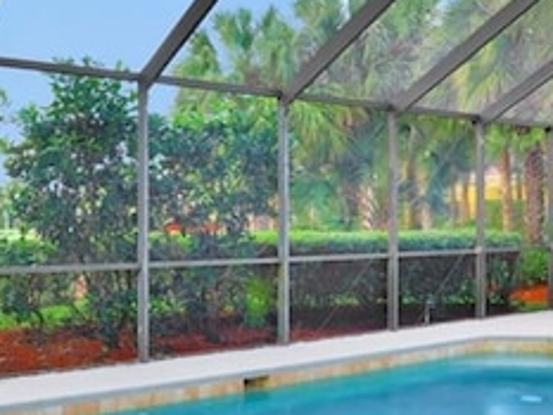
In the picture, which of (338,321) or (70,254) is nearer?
(70,254)

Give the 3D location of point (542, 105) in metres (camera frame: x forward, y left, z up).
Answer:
(11.32, -3.47, 1.36)

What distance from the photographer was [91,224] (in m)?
7.92

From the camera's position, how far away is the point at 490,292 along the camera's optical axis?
38.7 ft

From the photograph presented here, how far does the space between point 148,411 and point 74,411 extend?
678mm

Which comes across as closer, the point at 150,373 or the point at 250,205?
the point at 150,373

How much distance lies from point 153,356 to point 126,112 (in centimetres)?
260

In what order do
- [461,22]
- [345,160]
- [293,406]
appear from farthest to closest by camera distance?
[345,160]
[461,22]
[293,406]

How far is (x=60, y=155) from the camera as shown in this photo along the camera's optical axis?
783 cm

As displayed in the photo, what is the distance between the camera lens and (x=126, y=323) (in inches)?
320

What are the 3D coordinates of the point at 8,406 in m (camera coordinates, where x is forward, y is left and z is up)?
(5.64, 2.04, -1.52)

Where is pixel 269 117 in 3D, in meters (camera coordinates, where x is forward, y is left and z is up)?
(9.56, 0.13, 1.08)

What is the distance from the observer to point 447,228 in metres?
11.4

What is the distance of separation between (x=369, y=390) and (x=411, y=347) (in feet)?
3.98

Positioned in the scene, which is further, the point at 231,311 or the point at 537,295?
the point at 537,295

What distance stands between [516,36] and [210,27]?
3787 mm

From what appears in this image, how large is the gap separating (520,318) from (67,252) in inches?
254

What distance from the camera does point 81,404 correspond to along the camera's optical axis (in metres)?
6.07

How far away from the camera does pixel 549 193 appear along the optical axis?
12082mm

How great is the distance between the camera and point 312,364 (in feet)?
25.4

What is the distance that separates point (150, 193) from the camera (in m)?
8.42

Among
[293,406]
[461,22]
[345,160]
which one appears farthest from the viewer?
[345,160]

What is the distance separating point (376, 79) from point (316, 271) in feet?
8.03
